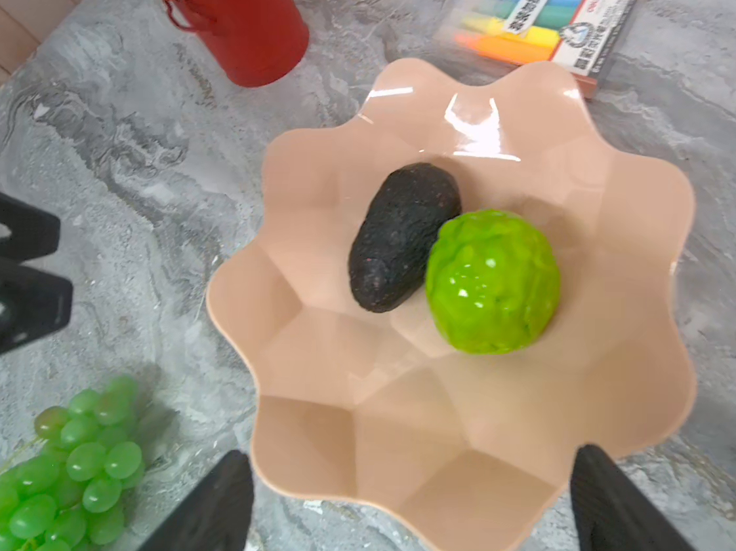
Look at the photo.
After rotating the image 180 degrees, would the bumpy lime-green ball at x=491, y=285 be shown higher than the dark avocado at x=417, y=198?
yes

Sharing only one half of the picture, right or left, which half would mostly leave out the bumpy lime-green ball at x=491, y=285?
left

